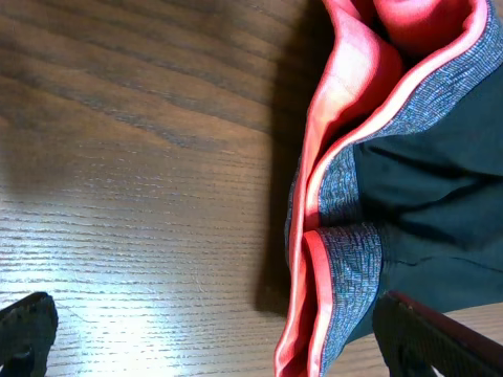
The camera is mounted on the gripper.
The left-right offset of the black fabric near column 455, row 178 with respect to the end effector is 16.4 centimetres right.
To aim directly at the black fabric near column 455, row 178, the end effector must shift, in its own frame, down.
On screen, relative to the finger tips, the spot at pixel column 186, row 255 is higher.
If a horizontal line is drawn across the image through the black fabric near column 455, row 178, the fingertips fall below it.
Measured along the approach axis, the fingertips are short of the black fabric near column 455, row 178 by 14.1 centimetres.
